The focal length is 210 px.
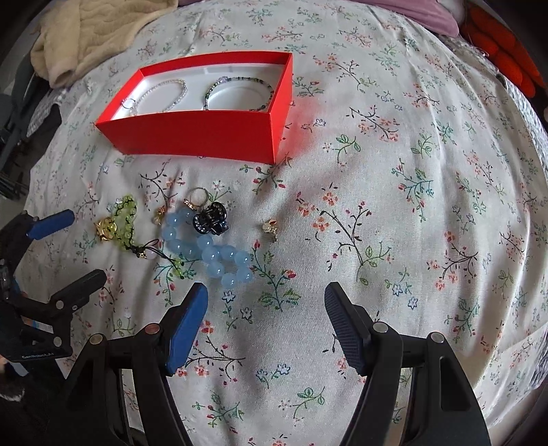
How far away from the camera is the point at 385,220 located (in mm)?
142

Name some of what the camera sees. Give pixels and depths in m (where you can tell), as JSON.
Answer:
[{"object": "beige blanket", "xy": [96, 31]}, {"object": "dark bead bracelet", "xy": [239, 91]}, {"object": "red box", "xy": [192, 134], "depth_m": 0.144}, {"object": "blue bead bracelet", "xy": [209, 247]}, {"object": "gold charm", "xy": [104, 227], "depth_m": 0.162}, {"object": "floral sheet", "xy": [411, 205], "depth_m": 0.141}]

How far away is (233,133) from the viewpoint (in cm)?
13.7

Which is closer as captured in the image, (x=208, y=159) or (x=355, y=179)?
(x=355, y=179)

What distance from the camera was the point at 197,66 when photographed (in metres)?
0.159

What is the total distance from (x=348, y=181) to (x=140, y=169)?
0.192m

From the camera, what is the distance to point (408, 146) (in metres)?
0.155

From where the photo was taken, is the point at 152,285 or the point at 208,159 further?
the point at 208,159

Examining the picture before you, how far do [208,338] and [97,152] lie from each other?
257 millimetres

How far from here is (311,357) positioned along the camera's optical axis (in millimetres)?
121

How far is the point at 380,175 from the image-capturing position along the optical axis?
0.150 metres

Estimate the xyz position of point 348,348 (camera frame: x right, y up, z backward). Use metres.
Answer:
(0.034, -0.049, -0.074)

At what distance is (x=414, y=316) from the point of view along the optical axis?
119 millimetres

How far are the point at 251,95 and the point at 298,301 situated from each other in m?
0.165

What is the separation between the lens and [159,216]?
162 millimetres

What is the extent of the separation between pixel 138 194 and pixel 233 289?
12.7 cm

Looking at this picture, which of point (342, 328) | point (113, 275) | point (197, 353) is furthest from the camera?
point (113, 275)

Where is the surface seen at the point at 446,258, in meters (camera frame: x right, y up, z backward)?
(0.149, -0.022, -0.127)
